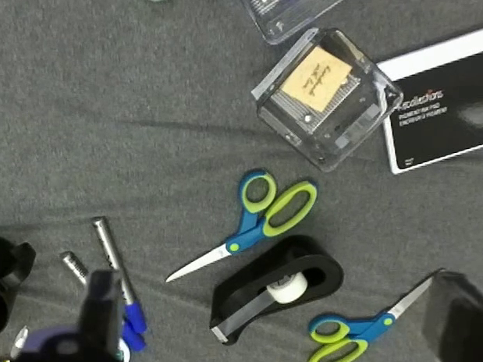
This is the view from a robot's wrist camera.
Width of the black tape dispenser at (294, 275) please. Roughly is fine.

7 cm.

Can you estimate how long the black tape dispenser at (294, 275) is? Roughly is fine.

15 cm.

